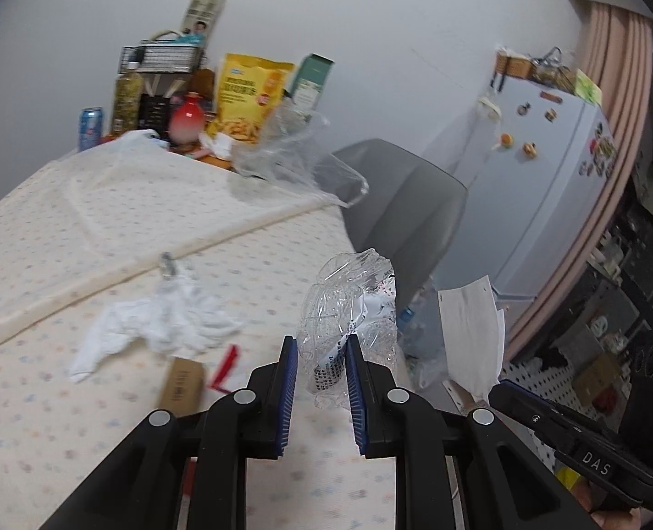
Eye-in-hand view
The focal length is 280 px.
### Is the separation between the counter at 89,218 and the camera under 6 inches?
No.

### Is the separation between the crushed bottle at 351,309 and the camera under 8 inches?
Yes.

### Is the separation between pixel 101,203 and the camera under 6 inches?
No.

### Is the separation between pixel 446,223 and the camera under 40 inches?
Yes.

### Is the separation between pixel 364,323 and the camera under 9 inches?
Yes.

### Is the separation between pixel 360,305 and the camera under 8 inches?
Yes.

